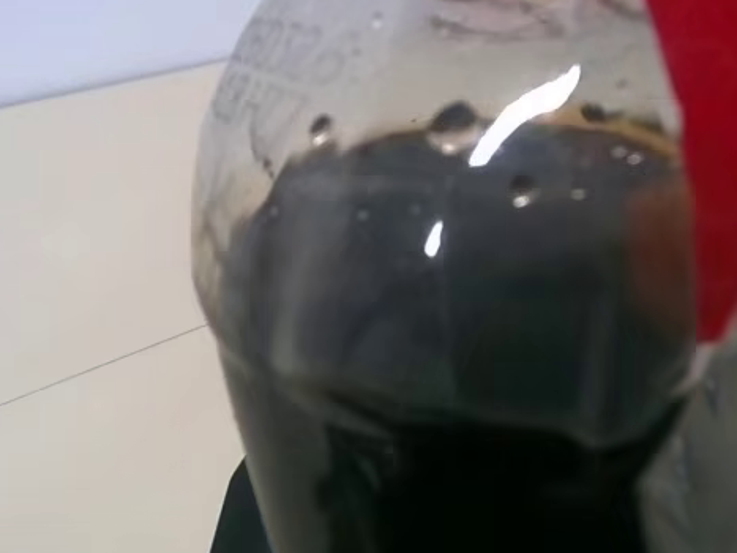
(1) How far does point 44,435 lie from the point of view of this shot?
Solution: 0.224 meters
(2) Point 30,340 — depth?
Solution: 0.274 meters
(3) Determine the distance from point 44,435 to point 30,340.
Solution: 0.066 meters
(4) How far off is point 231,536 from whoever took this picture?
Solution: 0.070 meters
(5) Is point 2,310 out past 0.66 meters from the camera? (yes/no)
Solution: no
